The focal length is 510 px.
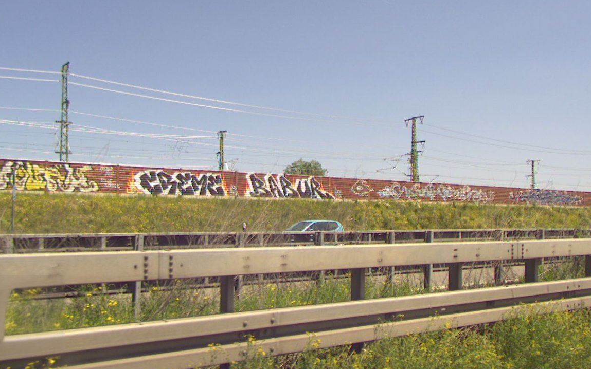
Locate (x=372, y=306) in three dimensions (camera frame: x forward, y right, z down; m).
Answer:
(4.11, 0.61, 0.94)

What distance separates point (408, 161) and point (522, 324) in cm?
6500

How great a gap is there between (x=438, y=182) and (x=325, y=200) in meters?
17.6

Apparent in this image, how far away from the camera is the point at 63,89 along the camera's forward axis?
43.0 meters

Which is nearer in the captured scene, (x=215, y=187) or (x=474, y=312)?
(x=474, y=312)

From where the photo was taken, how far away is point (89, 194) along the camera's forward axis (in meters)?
33.6

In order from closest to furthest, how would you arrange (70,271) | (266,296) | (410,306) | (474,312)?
(70,271)
(410,306)
(474,312)
(266,296)

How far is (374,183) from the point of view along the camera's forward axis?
5182 centimetres

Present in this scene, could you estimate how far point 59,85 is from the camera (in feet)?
141

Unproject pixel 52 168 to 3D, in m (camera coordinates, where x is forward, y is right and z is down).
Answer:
(33.81, -16.92, -1.06)

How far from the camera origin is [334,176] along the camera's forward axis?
48746 mm

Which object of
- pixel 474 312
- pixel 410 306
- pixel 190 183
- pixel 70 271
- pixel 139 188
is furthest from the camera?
pixel 190 183

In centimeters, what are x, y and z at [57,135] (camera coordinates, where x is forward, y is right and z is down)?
(4259, -2073, -415)

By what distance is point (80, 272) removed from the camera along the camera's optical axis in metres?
2.96

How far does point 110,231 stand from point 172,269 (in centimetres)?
250

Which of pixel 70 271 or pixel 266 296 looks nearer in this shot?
pixel 70 271

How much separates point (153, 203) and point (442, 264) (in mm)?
31926

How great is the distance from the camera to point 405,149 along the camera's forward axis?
6872 centimetres

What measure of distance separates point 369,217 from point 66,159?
2498 cm

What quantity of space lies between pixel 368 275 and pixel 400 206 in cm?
4328

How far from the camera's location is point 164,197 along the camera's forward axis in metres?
36.5

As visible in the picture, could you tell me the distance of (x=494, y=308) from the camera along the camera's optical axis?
16.2 feet

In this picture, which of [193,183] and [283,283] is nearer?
[283,283]
